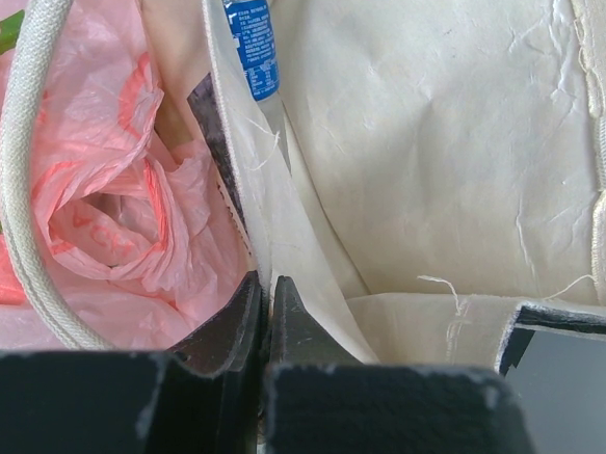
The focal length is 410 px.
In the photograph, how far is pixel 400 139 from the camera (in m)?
0.344

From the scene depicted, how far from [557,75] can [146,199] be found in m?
0.275

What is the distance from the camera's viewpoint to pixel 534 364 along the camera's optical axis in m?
0.512

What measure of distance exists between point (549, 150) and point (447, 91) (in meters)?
0.082

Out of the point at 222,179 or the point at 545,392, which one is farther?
the point at 545,392

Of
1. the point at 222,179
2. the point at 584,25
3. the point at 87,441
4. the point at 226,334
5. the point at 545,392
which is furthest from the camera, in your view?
the point at 545,392

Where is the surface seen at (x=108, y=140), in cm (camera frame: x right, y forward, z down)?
(-13.1, 26.9, -5.8)

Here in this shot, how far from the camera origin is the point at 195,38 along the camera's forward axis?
0.278 m

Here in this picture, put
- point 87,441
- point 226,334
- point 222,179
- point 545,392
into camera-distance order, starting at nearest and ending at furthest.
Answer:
1. point 87,441
2. point 226,334
3. point 222,179
4. point 545,392

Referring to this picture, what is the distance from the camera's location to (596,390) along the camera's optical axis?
542mm

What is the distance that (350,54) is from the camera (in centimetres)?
32.7

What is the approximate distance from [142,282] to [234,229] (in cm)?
8.2

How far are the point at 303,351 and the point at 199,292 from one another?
0.256 metres

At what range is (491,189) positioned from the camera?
11.45 inches

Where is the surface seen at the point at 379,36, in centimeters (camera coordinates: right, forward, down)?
(5.7, 30.4, -14.0)

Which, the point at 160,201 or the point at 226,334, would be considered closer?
the point at 226,334

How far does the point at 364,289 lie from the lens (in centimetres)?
43.0

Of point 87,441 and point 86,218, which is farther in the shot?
point 86,218

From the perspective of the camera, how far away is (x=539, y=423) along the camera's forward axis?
0.496 meters

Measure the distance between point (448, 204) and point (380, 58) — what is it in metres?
0.124

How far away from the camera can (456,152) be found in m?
0.306

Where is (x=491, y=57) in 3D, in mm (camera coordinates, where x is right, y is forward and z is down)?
(120, 265, -109)

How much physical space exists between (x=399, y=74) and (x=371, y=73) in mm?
24
